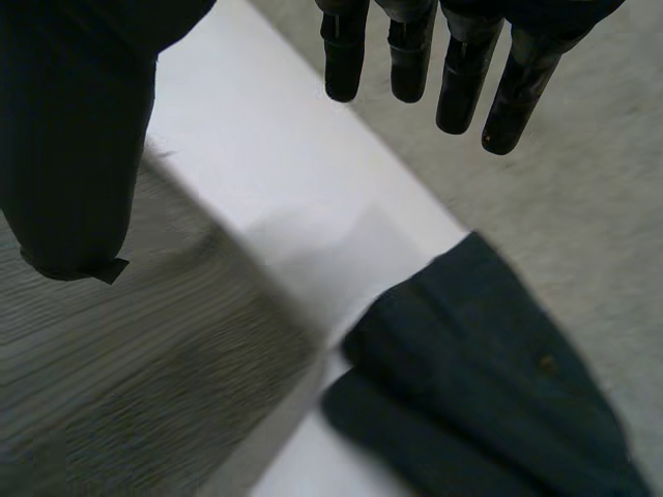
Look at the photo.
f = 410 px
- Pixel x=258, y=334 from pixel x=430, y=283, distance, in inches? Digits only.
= 5.0
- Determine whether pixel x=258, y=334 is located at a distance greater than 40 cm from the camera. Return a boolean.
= False
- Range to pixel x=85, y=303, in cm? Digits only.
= 18.7
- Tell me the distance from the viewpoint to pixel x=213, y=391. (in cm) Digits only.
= 20.1
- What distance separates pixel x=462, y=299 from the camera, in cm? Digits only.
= 29.9
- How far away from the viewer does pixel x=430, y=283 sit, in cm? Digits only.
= 28.9
